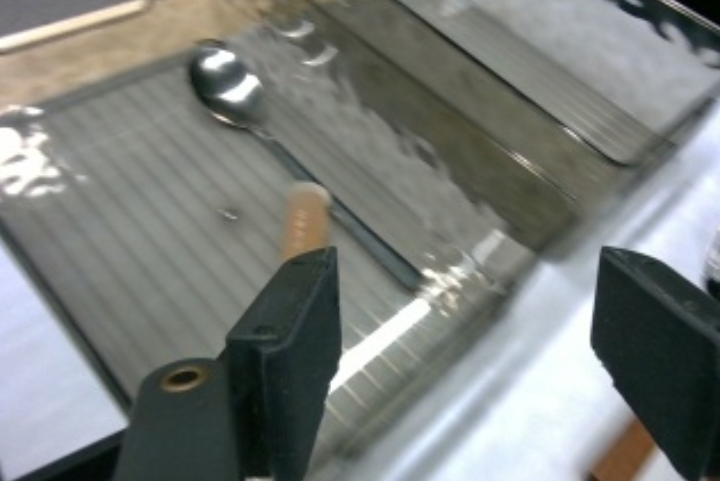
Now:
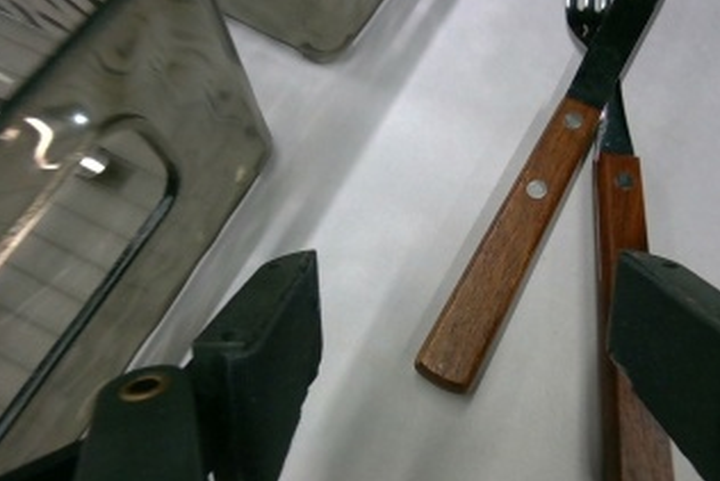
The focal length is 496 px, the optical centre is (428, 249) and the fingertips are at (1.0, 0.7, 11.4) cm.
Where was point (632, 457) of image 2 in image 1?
out of view
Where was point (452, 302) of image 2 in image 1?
[618, 445]
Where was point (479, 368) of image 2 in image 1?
out of view
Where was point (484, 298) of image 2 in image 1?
[638, 446]
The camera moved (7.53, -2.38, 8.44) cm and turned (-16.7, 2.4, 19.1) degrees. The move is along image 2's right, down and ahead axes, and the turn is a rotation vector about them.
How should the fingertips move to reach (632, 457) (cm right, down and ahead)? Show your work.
Same point in image 1: out of view, so can't triangulate
Depth ≈ 12.3 cm
Right of the camera = (x − centre x) × depth / focal length = (632 − 428) × 12.3 / 496 = 5.1 cm
Down from the camera = (y − centre y) × depth / focal length = (457 − 249) × 12.3 / 496 = 5.2 cm
From the fingertips = (right, down, depth) − fingertips = (5.1, 5.2, 12.3) − (1.0, 0.7, 11.4) = (4.1, 4.5, 0.9) cm
Between the fingers? no
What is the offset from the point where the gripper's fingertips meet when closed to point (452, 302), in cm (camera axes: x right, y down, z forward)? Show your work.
Same point in image 1: (618, 445)
Lens distortion: small
With the camera's turn undone = (618, 445) rotated by (16.7, -2.4, -19.1) degrees = (613, 229)
Parallax in x = 613 − 452 = 161 px
Pixels from centre = 613 − 428 = 185 px
Depth = (focal length × move right − pixels from centre × move ahead) / parallax = (496 × 7.53 − 185 × 8.44) / 161 = (3734.88 − 1561.4) / 161 = 2173.48 / 161 = 13.5 cm
Right of the camera = (x − centre x) × depth / focal length = (452 − 428) × 13.5 / 496 = 0.7 cm
Down from the camera = (y − centre y) × depth / focal length = (302 − 249) × 13.5 / 496 = 1.4 cm
From the fingertips = (right, down, depth) − fingertips = (0.7, 1.4, 13.5) − (1.0, 0.7, 11.4) = (-0.3, 0.7, 2.1) cm
Between the fingers? no
